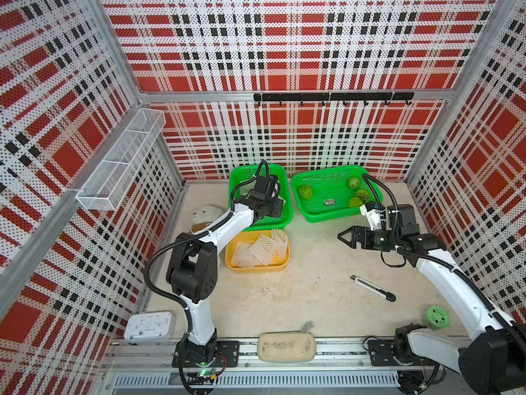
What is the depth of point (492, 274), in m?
0.780
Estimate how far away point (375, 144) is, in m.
1.130
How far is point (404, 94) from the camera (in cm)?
88.4
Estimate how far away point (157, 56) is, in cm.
82.1
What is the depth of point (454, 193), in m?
0.954
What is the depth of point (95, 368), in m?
0.712
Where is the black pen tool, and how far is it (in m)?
(380, 291), 0.868 m
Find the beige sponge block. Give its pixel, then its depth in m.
(277, 346), 0.726 m
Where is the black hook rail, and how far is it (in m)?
(406, 97), 0.900 m
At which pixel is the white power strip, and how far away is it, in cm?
(159, 326), 76.8 cm
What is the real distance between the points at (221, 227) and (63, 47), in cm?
63.1
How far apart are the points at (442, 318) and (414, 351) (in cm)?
22.6
